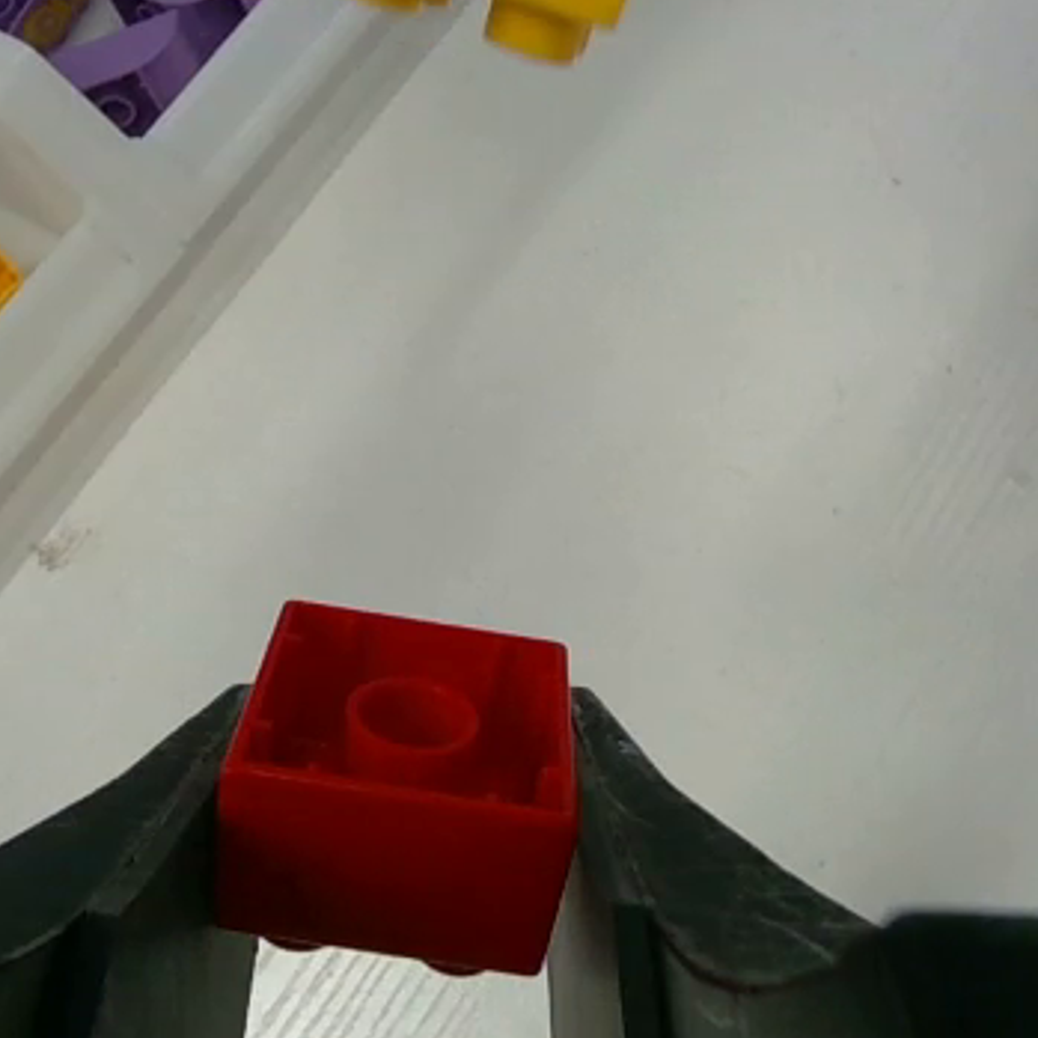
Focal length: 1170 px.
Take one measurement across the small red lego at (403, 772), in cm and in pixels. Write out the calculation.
Physical span ~ 3.4 cm
Edge pixels: (374, 950), (429, 621)
Apparent span = sqrt((429 - 374)**2 + (950 - 621)**2) = 334 px
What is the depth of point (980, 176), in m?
0.326
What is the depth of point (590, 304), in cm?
34.1
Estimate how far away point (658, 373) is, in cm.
32.9
